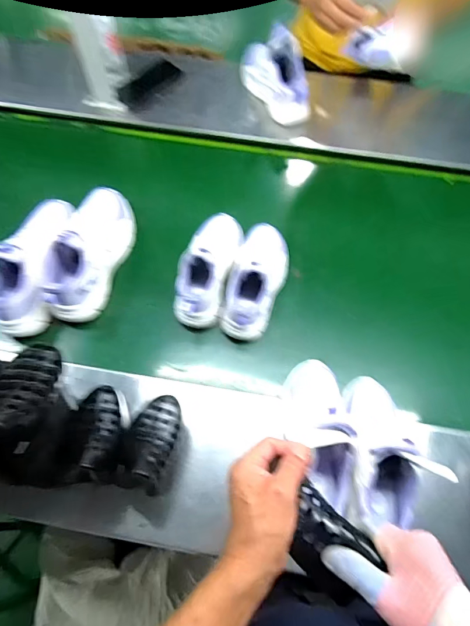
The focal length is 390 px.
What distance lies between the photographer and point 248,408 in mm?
632

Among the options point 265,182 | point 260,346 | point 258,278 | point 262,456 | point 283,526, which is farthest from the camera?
point 265,182

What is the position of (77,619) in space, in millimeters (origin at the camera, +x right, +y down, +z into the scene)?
(-382, 744, 935)

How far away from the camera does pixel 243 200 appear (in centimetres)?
81.9

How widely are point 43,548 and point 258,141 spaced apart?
44.97 inches

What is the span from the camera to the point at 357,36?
771mm

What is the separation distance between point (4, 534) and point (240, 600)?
3.960 feet

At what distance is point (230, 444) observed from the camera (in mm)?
620

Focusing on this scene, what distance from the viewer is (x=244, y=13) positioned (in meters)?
2.166

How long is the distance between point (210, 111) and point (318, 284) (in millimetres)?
586

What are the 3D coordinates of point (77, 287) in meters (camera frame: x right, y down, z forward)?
(-0.269, -0.044, 0.659)

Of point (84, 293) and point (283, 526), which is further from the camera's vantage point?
point (84, 293)

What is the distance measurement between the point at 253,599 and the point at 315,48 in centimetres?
121.3

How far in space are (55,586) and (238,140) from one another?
1.152 m

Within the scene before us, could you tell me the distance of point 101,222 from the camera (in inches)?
28.66

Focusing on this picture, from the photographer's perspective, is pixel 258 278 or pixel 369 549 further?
pixel 258 278

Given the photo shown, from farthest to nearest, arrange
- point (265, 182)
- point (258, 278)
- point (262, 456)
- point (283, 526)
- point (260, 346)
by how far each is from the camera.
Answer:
point (265, 182)
point (260, 346)
point (258, 278)
point (262, 456)
point (283, 526)

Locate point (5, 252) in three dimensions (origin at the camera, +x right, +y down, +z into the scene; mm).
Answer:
(-372, -98, 625)

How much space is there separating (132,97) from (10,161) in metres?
0.317

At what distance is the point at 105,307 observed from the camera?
2.418 ft

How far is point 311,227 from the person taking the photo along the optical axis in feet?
2.640

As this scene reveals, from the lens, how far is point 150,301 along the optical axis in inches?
29.91

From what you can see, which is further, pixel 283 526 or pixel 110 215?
pixel 110 215
